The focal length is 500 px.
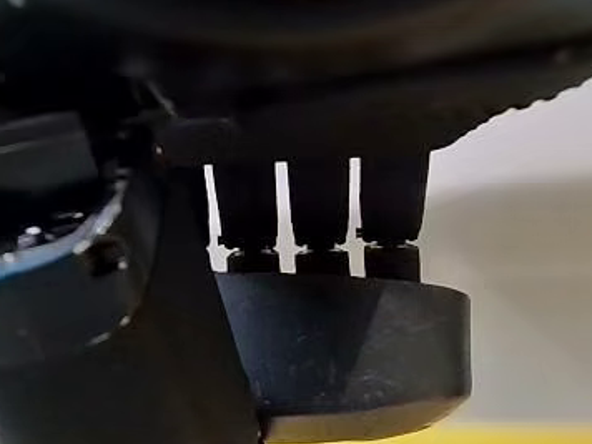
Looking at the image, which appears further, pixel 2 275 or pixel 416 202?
pixel 416 202

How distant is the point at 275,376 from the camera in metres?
0.096

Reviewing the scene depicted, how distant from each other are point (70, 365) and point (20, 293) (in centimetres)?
1.0

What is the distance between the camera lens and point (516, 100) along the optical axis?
64mm

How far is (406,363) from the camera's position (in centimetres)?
10.3

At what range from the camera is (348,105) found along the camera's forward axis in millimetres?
63

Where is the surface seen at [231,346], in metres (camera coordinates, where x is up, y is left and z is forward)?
(-0.018, 0.009, 0.071)

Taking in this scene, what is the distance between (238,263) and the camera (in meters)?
0.147

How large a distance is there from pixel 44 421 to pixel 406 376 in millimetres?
70

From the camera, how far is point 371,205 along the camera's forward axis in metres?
0.138

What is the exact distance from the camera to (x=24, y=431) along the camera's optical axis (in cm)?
5.6

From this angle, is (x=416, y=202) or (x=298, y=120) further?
(x=416, y=202)

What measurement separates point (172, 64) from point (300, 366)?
0.210 feet

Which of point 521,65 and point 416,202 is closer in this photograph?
point 521,65

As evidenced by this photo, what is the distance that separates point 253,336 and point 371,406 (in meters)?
0.027

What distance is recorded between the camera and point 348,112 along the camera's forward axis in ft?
0.211

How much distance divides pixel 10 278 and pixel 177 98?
2.7cm

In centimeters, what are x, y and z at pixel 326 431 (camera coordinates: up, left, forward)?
(-4.1, -0.6, 9.5)

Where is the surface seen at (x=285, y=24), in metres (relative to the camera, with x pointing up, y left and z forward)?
(0.019, 0.001, 0.052)

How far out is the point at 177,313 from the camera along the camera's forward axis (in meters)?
0.061
